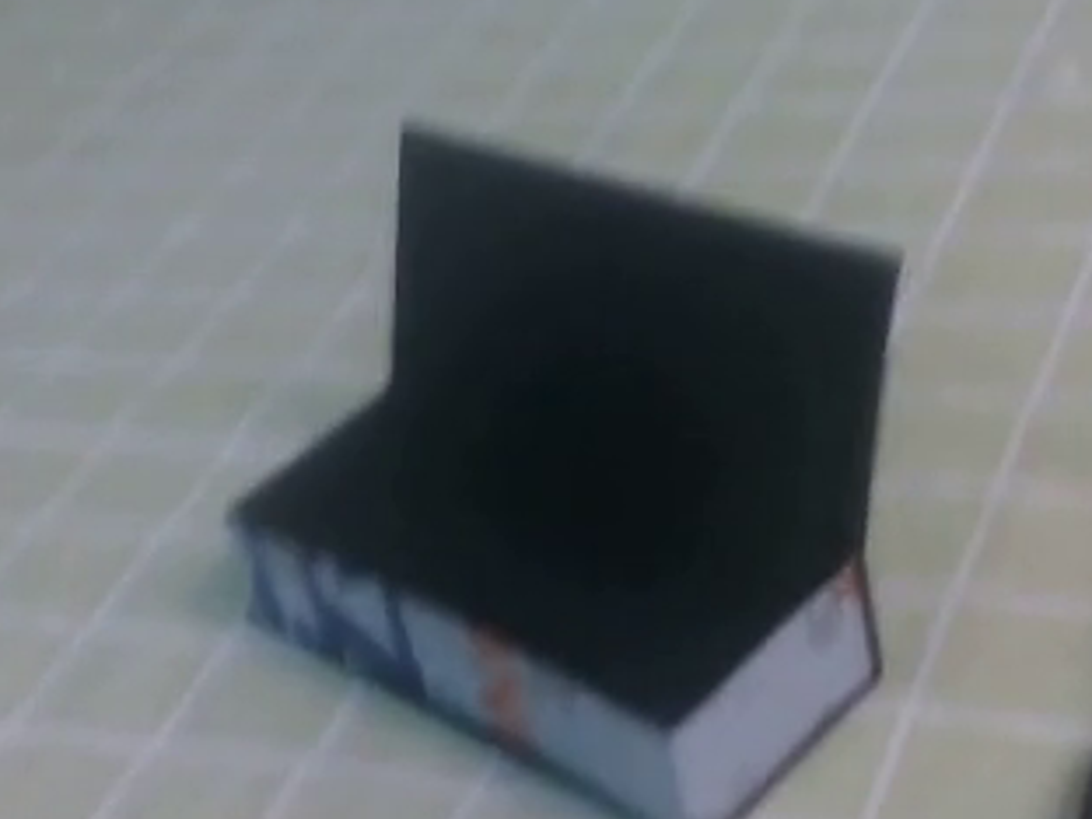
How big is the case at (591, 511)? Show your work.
Physical size ≈ 14.0 cm
Edges: (490, 738), (726, 211)
Size in the image = √((726 - 490)² + (738 - 211)²) = 577 px
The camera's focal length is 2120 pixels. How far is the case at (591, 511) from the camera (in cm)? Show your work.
Distance = focal length · physical size / size in the image = 2120 · 14.0 / 577 = 51.4 cm
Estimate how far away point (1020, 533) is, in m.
0.538
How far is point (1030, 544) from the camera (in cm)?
53.3
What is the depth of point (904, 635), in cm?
51.9
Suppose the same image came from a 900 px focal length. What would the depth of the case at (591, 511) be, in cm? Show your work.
Distance = focal length · physical size / size in the image = 900 · 14.0 / 577 = 21.8 cm
